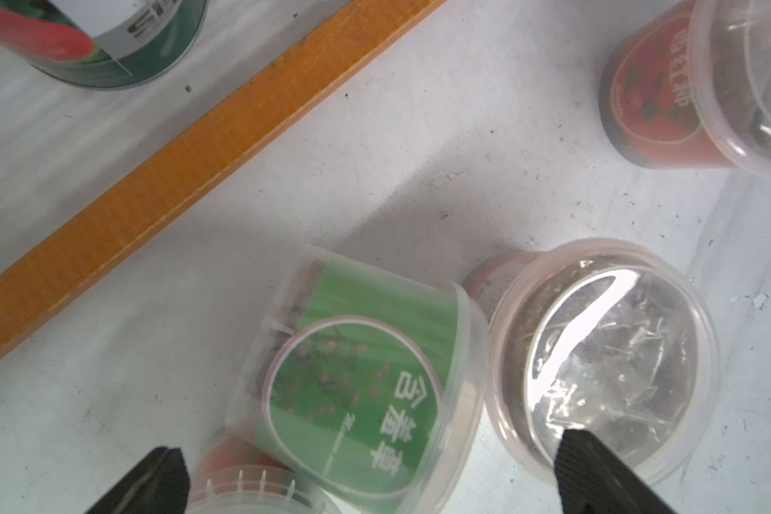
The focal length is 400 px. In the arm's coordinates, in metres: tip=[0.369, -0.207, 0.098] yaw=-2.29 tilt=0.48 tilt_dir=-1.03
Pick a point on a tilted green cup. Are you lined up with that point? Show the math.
Tilted green cup: pixel (351, 387)
Where the gripper would land: (333, 423)
Error right in the picture ≈ 0.006 m
Error up in the picture ≈ 0.009 m
Picture right, in the arm's axes = (cos(yaw), sin(yaw)) = (cos(-2.29), sin(-2.29)) = (-0.659, -0.752)
Picture up, in the arm's axes = (-sin(yaw), cos(yaw)) = (0.752, -0.659)
Move = error right × picture right + error up × picture up = 0.006 × (-0.659, -0.752) + 0.009 × (0.752, -0.659) = (0.003, -0.010) m
New position = tip + move = (0.369, -0.207) + (0.003, -0.010) = (0.372, -0.217) m
Distance to move = √(0.003² + (-0.010)²) = 0.010 m
Lined up (within 0.02 m)? 0.010 < 0.02, so yes
